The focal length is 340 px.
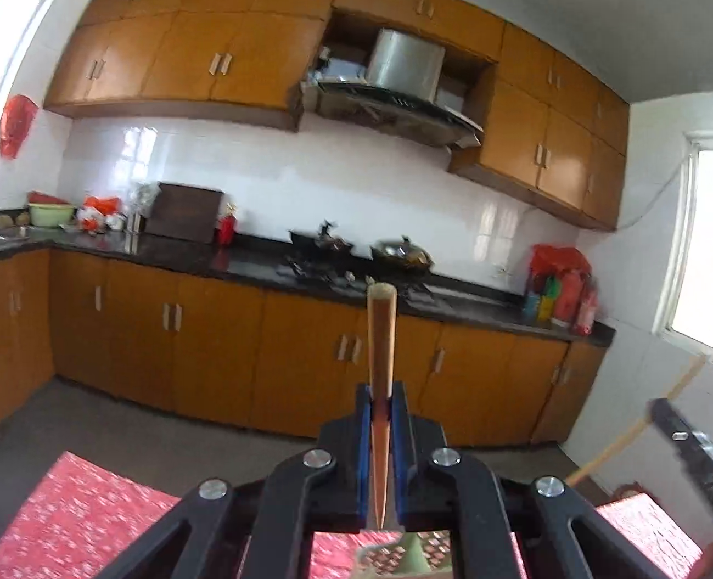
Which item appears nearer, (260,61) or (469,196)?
(260,61)

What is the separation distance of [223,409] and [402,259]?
3.506 ft

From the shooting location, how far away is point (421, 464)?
0.237ft

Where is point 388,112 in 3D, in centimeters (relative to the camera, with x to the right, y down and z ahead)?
(14.1, -84.7, 145.3)

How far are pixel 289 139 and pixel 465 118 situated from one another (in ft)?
3.06

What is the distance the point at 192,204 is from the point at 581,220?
235.5cm

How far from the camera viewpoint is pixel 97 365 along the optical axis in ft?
4.09

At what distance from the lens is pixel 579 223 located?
1892 mm

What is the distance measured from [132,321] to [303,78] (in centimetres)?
130.5

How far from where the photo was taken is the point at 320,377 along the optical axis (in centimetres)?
140.6

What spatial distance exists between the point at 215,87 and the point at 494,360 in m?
1.85

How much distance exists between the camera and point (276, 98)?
1.32 m

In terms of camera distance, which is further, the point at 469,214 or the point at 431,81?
the point at 469,214

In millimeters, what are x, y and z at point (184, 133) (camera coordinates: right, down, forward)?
(-1003, -910, 1618)

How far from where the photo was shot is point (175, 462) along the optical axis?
3.616 feet

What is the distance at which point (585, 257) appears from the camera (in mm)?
1954

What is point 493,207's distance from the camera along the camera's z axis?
194.1 cm

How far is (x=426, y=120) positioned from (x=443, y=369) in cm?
115.1

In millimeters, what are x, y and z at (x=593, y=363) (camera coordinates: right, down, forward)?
(1402, 419, 1610)

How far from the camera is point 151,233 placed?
63.25 inches

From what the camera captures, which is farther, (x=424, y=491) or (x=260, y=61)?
(x=260, y=61)
